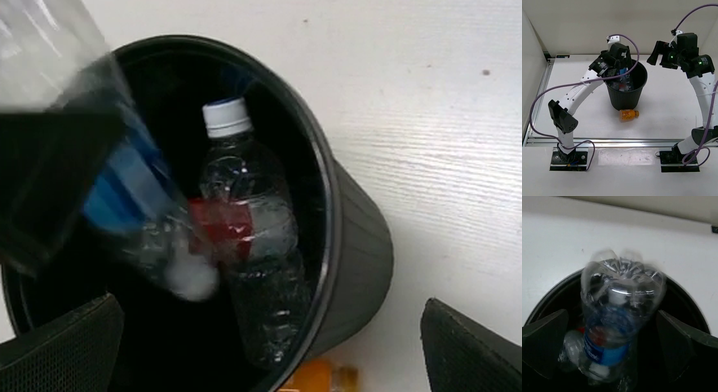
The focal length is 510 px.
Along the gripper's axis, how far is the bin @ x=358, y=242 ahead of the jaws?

13.4 cm.

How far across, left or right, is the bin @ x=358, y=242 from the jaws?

5.0 cm to the right.

